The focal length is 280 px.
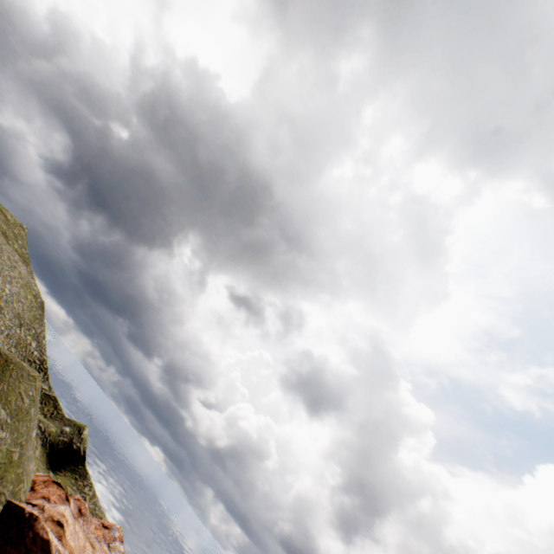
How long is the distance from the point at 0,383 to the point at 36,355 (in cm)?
3182

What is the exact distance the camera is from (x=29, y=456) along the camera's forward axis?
23.7m

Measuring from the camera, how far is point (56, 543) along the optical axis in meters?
20.0

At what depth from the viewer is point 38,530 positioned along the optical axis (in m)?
19.5

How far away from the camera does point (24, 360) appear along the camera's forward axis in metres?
43.5

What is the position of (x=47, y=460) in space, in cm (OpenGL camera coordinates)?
(-2759, -2208, -3325)

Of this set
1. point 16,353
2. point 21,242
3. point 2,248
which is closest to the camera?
point 16,353

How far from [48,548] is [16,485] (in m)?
5.24

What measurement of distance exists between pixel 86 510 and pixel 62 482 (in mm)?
10121

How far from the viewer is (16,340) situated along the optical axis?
4288cm

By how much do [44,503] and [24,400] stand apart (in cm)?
821

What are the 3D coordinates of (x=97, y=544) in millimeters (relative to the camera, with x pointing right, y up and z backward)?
(-17011, -25374, -26234)

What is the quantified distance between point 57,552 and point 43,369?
117 ft

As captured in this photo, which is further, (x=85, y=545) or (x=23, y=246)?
(x=23, y=246)

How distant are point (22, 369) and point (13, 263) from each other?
36.6 metres

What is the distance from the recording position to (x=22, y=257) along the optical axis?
201 ft

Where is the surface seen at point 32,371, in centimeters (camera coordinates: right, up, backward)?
(-2203, -854, -2495)

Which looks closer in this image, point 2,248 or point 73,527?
point 73,527

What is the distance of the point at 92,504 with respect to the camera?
3400 cm

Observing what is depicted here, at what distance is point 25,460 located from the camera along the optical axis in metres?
22.5

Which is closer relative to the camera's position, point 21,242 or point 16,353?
point 16,353

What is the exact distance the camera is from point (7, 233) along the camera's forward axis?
5900 cm

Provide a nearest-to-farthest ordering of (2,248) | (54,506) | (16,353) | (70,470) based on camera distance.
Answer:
(54,506)
(70,470)
(16,353)
(2,248)
